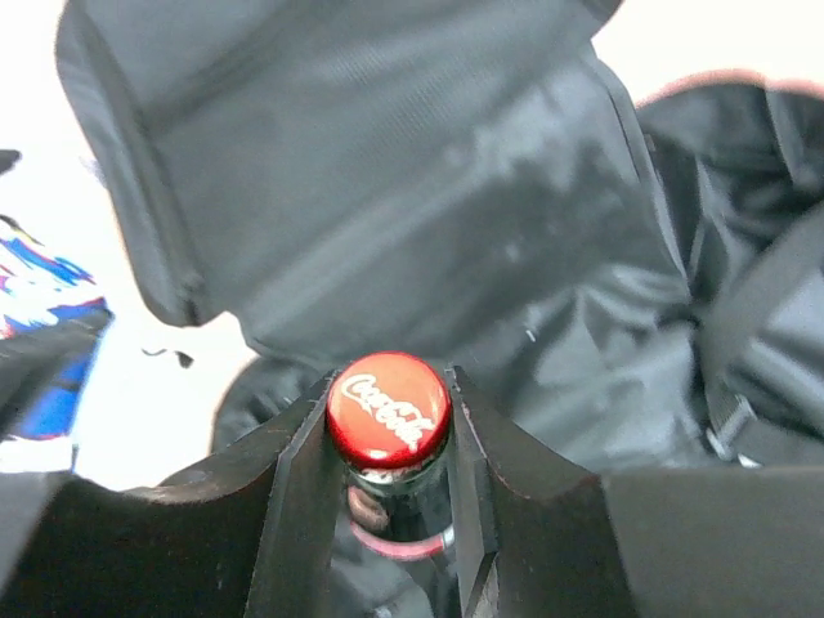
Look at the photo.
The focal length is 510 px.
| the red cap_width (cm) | 2.6 |
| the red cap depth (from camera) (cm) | 10.9 |
